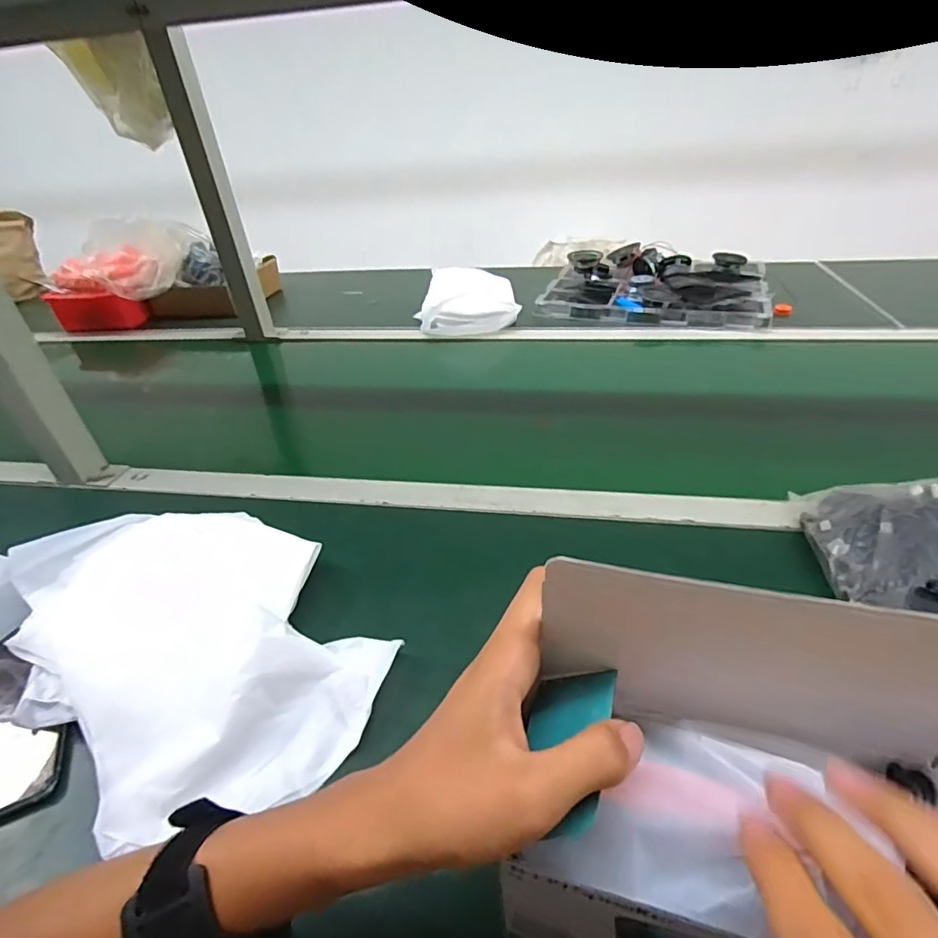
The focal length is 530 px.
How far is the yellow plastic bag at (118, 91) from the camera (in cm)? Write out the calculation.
Edge pixels: (69, 39), (157, 150)
Physical size: about 20.3 cm
Size in pixels = sqrt((157 - 69)^2 + (150 - 39)^2) = 142 px
Distance = focal length * physical size / size in pixels = 530 * 20.3 / 142 = 75.8 cm
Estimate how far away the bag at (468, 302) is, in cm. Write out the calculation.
Edge pixels: (421, 305), (521, 305)
Physical size: about 19.3 cm
Size in pixels = 521 - 421 = 100 px
Distance = focal length * physical size / size in pixels = 530 * 19.3 / 100 = 102.3 cm
